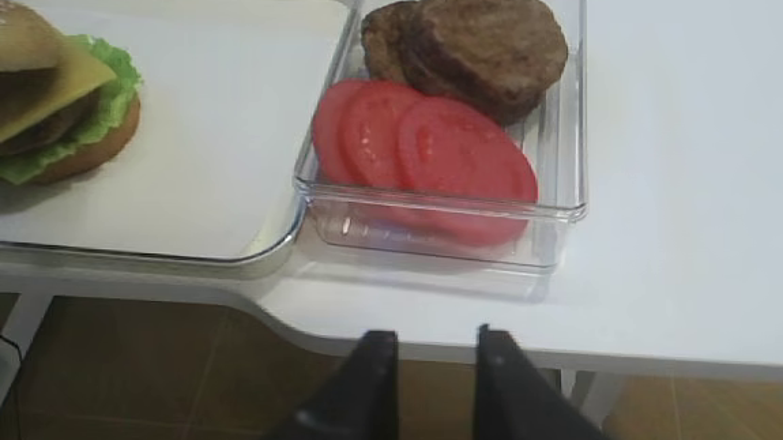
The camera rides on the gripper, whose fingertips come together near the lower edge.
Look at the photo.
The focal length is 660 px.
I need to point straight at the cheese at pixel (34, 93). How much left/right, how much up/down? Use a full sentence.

Lining the jaws up with the cheese at pixel (34, 93) requires a translation of 19.9 centimetres to the left and 2.1 centimetres up.

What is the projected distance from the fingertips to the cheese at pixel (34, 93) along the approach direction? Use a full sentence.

Looking down the gripper's axis, the fingertips are behind the cheese at pixel (34, 93) by 23.9 centimetres.

